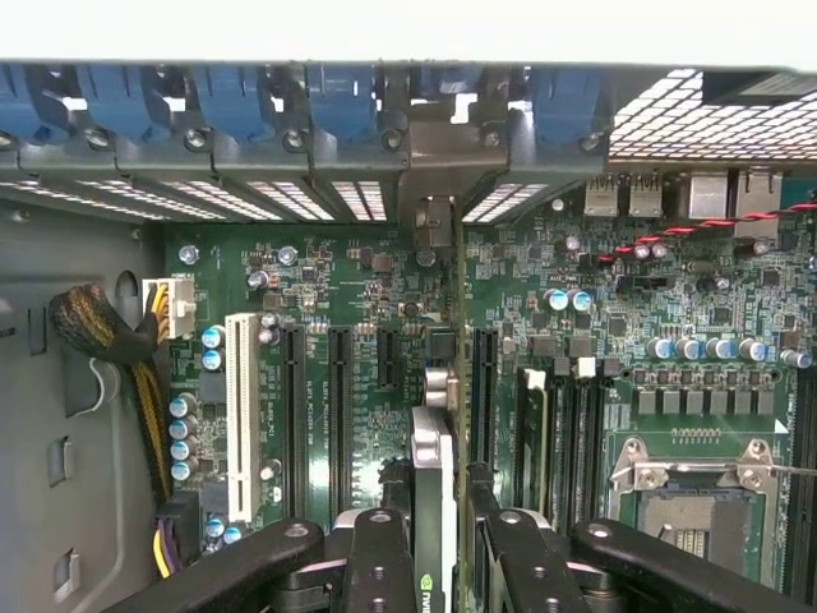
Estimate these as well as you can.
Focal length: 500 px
Prompt: Once the picture is rotated 180 degrees, which would have the smaller top-origin y pixel value, the square processor socket or the white connector?
Response: the square processor socket

Prompt: Would turning the camera left reduce the error in centring the white connector?
Response: yes

Prompt: Coming at the square processor socket from the side opposite the white connector: is that the right or left in the camera image?
Response: right

